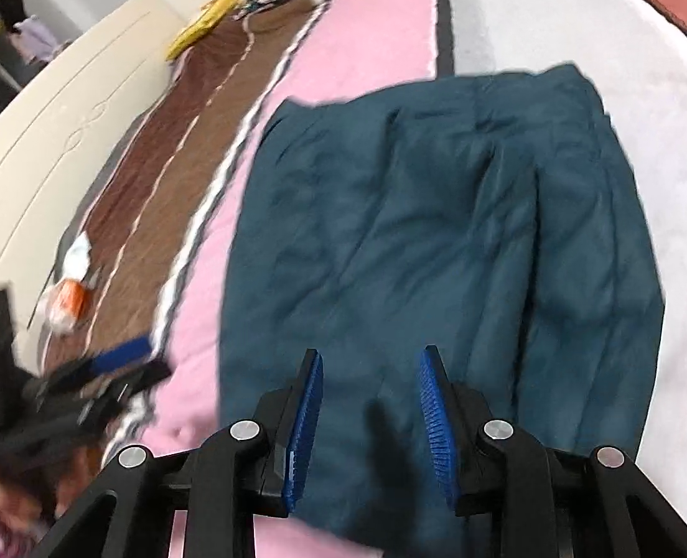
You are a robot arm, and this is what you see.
which one closer to camera, the spot at pixel (188, 243) or the spot at pixel (194, 334)? Reply in plain English.
=> The spot at pixel (194, 334) is nearer the lens.
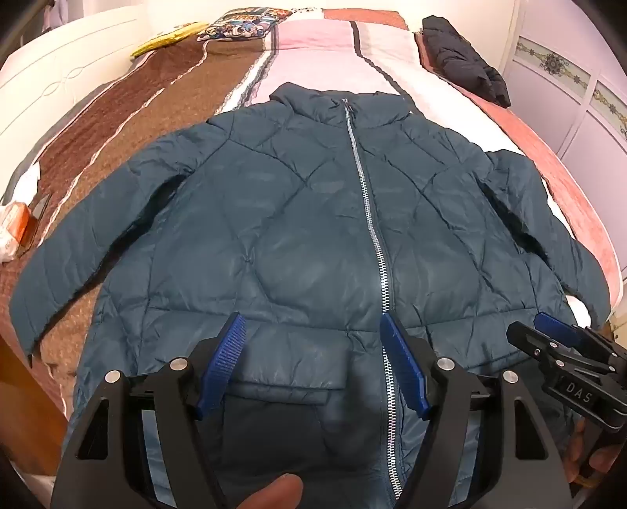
which one closer to camera, the spot at pixel (423, 331) or the spot at pixel (337, 426)? Reply in plain English.
=> The spot at pixel (337, 426) is nearer the lens.
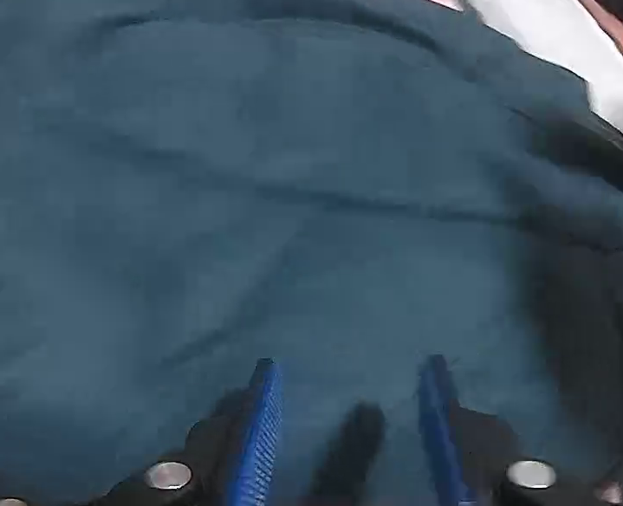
which one closer to camera, the spot at pixel (39, 444) or the spot at pixel (134, 165)? Reply in plain English.
=> The spot at pixel (39, 444) is nearer the lens.
